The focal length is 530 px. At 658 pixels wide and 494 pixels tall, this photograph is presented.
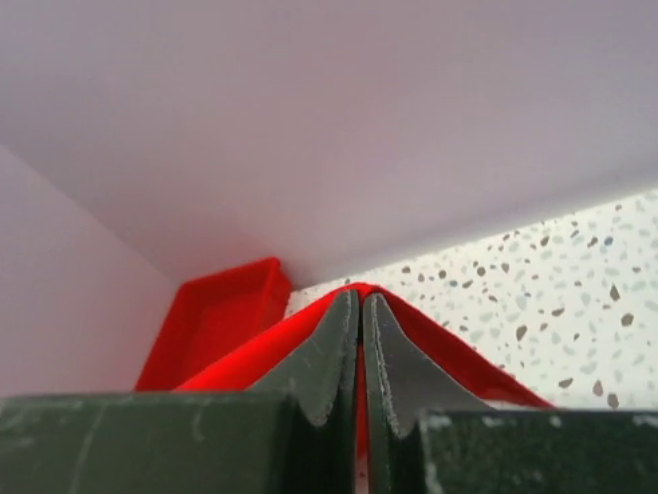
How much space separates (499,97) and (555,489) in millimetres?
759

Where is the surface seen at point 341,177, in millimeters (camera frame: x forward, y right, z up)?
(887, 21, 118)

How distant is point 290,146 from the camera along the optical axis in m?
0.859

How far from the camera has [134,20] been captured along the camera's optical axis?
2.418 ft

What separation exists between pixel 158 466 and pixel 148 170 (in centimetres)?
99.2

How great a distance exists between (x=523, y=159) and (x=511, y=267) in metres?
0.169

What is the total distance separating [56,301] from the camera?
98.7 centimetres

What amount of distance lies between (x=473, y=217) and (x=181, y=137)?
0.514 meters

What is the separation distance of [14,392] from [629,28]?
105.3 centimetres

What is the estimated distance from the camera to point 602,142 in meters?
0.744

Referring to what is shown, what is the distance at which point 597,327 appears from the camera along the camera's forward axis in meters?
0.678

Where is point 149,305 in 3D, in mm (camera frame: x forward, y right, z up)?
(1153, -381, -125)

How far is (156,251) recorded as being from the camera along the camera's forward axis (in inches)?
45.19

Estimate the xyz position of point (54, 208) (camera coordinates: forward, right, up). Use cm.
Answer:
(102.7, -51.8, 7.4)

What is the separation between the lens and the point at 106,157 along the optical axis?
0.953 meters

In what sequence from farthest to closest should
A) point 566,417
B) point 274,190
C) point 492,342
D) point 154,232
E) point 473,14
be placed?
point 154,232 → point 274,190 → point 492,342 → point 473,14 → point 566,417

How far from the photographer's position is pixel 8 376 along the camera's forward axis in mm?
892

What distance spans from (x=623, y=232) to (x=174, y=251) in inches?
33.56

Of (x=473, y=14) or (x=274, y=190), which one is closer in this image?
(x=473, y=14)

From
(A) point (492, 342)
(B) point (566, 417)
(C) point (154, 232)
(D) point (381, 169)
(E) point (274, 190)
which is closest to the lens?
(B) point (566, 417)

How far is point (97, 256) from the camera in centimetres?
107.6

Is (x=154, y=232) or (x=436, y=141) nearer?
(x=436, y=141)

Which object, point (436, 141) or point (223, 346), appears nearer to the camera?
point (436, 141)
